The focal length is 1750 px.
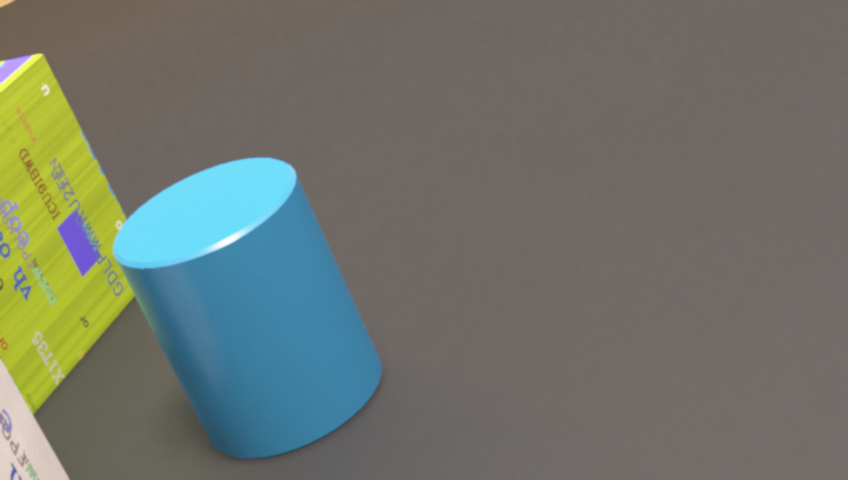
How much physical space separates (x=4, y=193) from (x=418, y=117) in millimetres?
177

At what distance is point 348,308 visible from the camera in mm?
518

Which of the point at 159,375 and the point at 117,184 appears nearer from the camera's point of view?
the point at 159,375

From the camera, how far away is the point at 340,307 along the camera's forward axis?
0.51 metres

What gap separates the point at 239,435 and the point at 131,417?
6.8cm

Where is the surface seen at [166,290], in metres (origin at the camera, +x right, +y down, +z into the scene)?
(-0.072, 0.014, 0.490)

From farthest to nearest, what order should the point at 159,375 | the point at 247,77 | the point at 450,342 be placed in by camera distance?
the point at 247,77
the point at 159,375
the point at 450,342

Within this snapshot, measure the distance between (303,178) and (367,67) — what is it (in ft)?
0.32

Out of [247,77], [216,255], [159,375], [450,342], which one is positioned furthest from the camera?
[247,77]

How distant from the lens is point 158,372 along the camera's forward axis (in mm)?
588

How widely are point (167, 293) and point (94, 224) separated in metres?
0.15

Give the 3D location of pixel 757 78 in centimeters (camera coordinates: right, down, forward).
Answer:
(11.7, -5.7, 61.5)

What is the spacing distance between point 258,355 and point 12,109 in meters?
0.16

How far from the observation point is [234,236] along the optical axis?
0.48 m

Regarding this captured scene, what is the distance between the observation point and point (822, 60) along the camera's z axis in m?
0.61

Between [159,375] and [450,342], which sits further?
[159,375]

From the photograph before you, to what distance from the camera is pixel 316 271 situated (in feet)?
1.65

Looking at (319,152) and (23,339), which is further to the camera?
(319,152)

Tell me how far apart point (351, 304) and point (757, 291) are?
0.391 ft

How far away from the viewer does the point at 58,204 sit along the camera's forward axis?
61.5cm

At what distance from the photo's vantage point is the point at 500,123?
661mm

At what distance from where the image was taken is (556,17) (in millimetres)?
733

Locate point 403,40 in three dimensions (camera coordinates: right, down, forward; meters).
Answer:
(-0.009, -0.088, 0.776)
